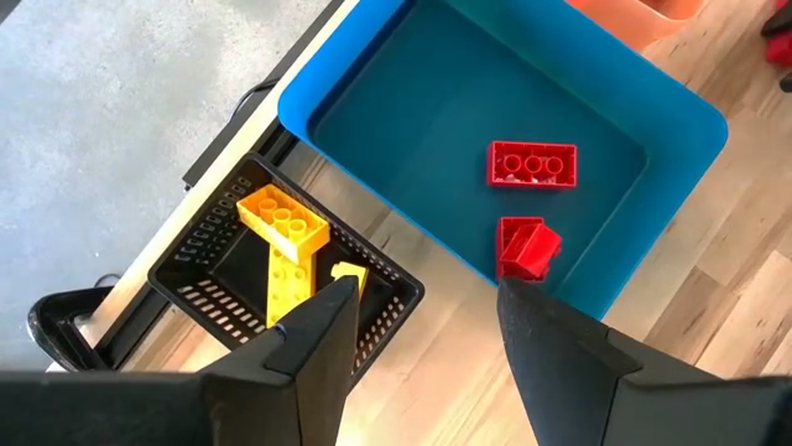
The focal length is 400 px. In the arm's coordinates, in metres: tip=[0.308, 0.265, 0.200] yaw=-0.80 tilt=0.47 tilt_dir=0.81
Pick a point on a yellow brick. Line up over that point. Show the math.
Yellow brick: at (274, 214)
Where the gripper would land: (420, 285)
Error right in the picture ≈ -0.104 m
Error up in the picture ≈ 0.051 m
Picture right, in the arm's axes = (cos(yaw), sin(yaw)) = (cos(-0.80), sin(-0.80)) = (0.697, -0.717)
Picture up, in the arm's axes = (-sin(yaw), cos(yaw)) = (0.717, 0.697)
Move = error right × picture right + error up × picture up = -0.104 × (0.697, -0.717) + 0.051 × (0.717, 0.697) = (-0.036, 0.110) m
New position = tip + move = (0.308, 0.265) + (-0.036, 0.110) = (0.272, 0.375) m
Length of the move = √((-0.036)² + 0.110²) = 0.116 m
Lined up before moving (within 0.02 m)? 0.116 ≥ 0.02, so no
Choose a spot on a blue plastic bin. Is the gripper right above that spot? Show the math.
Blue plastic bin: at (436, 78)
Where the gripper would land: (420, 285)
Error right in the picture ≈ 0.017 m
Error up in the picture ≈ 0.170 m
Picture right, in the arm's axes = (cos(yaw), sin(yaw)) = (cos(-0.80), sin(-0.80)) = (0.697, -0.717)
Picture up, in the arm's axes = (-sin(yaw), cos(yaw)) = (0.717, 0.697)
Move = error right × picture right + error up × picture up = 0.017 × (0.697, -0.717) + 0.170 × (0.717, 0.697) = (0.134, 0.106) m
New position = tip + move = (0.308, 0.265) + (0.134, 0.106) = (0.442, 0.371) m
Length of the move = √(0.134² + 0.106²) = 0.171 m
Lined up (within 0.02 m)? 0.171 ≥ 0.02, so no
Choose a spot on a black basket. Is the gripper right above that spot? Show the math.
Black basket: at (207, 273)
Where the gripper would land: (420, 285)
Error right in the picture ≈ -0.165 m
Error up in the picture ≈ 0.010 m
Picture right, in the arm's axes = (cos(yaw), sin(yaw)) = (cos(-0.80), sin(-0.80)) = (0.697, -0.717)
Picture up, in the arm's axes = (-sin(yaw), cos(yaw)) = (0.717, 0.697)
Move = error right × picture right + error up × picture up = -0.165 × (0.697, -0.717) + 0.010 × (0.717, 0.697) = (-0.108, 0.125) m
New position = tip + move = (0.308, 0.265) + (-0.108, 0.125) = (0.200, 0.390) m
Length of the move = √((-0.108)² + 0.125²) = 0.165 m
Lined up (within 0.02 m)? 0.165 ≥ 0.02, so no
